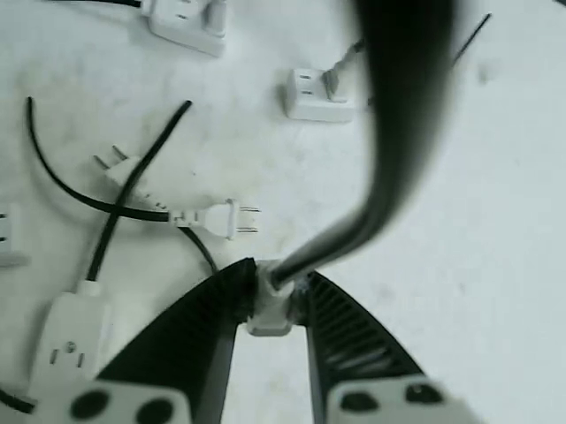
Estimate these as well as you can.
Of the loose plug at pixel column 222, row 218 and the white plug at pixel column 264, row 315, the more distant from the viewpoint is the loose plug.
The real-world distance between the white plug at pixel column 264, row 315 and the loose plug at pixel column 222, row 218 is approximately 104 millimeters.
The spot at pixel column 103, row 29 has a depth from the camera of 254 millimeters.
